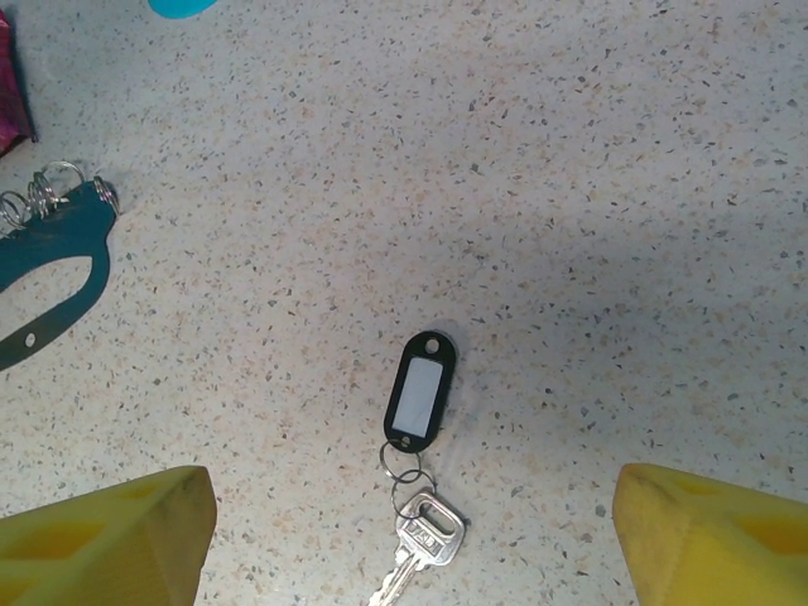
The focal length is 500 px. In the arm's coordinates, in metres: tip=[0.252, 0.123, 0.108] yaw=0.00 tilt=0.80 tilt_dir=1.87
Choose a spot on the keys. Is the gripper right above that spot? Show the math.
Keys: at (419, 384)
Spot straight below the gripper: (491, 475)
Gap right in the picture ≈ -0.026 m
Gap up in the picture ≈ 0.035 m
Picture right, in the arm's axes = (cos(yaw), sin(yaw)) = (cos(0.00), sin(0.00)) = (1.000, 0.000)
Picture up, in the arm's axes = (-sin(yaw), cos(yaw)) = (0.000, 1.000)
Move = gap right × picture right + gap up × picture up = -0.026 × (1.000, 0.000) + 0.035 × (0.000, 1.000) = (-0.026, 0.035) m
New position = tip + move = (0.252, 0.123) + (-0.026, 0.035) = (0.226, 0.158) m
Distance to move = √((-0.026)² + 0.035²) = 0.044 m
Lined up (within 0.02 m)? 0.044 ≥ 0.02, so no
